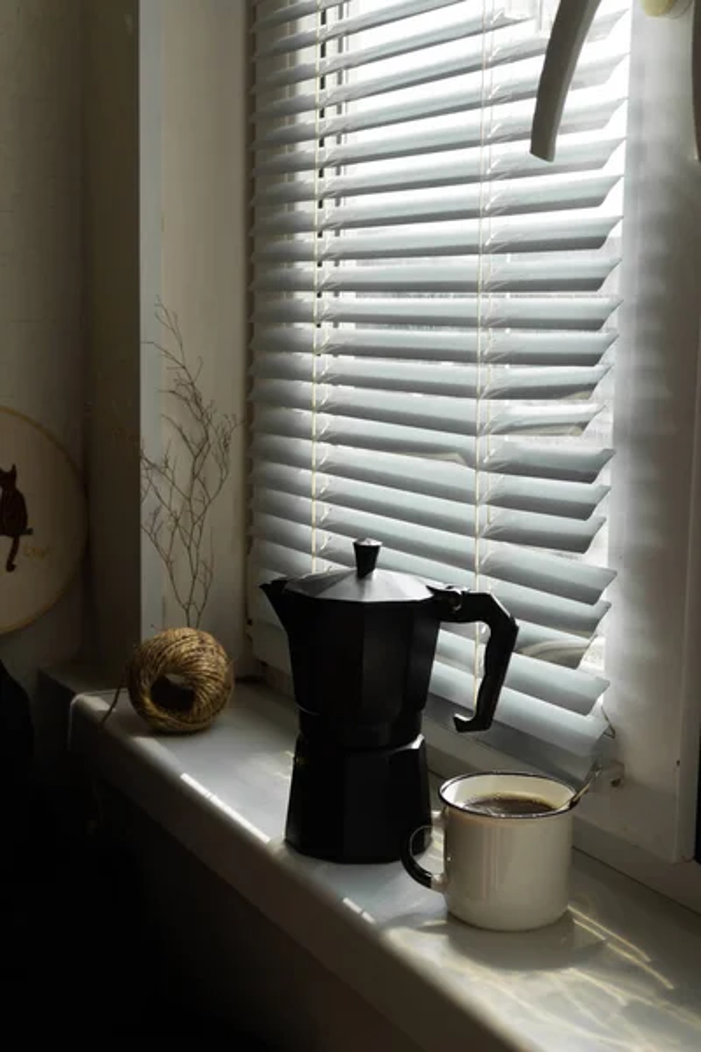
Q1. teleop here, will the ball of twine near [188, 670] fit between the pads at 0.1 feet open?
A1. no

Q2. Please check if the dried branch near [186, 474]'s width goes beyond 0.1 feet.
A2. yes

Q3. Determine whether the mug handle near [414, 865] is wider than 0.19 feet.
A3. no

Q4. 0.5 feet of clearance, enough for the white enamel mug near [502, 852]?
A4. yes

